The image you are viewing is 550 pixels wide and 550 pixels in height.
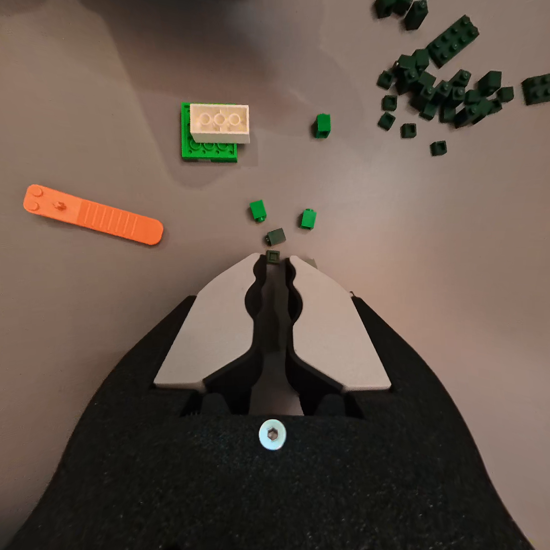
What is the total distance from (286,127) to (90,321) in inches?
6.69

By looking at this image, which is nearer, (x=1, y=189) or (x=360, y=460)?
(x=360, y=460)

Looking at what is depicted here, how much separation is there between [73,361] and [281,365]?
126mm

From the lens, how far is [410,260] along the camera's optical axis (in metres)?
0.151

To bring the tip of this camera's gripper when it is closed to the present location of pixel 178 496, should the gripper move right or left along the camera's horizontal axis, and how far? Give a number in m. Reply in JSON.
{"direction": "left", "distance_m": 0.017}

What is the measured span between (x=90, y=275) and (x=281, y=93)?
0.163 metres

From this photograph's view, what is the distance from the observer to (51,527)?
4.0 centimetres

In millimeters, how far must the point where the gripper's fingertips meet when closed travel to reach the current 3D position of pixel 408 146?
115

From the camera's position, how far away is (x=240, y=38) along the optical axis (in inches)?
5.64

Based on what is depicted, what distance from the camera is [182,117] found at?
135mm

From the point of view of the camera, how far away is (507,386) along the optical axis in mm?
155

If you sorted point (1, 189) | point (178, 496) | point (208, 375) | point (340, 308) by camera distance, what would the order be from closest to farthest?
point (178, 496) → point (208, 375) → point (340, 308) → point (1, 189)

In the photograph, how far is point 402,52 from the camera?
14.9cm

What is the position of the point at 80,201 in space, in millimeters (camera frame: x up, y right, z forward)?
(42, -112, 132)

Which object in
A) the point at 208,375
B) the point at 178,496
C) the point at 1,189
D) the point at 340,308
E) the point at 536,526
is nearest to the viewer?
the point at 178,496

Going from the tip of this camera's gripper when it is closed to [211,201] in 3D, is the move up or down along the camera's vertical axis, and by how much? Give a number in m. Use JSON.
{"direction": "up", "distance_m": 0.036}

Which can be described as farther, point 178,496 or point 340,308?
point 340,308

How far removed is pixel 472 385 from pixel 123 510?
7.79 inches

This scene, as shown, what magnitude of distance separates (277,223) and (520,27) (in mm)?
208

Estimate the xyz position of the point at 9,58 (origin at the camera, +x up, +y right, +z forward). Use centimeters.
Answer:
(12.7, -15.6, 13.5)

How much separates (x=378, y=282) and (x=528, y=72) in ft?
0.569

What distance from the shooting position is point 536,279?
0.156 meters

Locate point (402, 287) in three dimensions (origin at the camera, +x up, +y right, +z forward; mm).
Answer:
(-8, 84, 151)

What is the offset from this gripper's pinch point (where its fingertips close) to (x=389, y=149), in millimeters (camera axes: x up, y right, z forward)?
(72, 74, 6)

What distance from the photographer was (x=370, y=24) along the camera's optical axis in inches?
5.82

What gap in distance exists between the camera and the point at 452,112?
0.148 m

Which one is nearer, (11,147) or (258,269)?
(258,269)
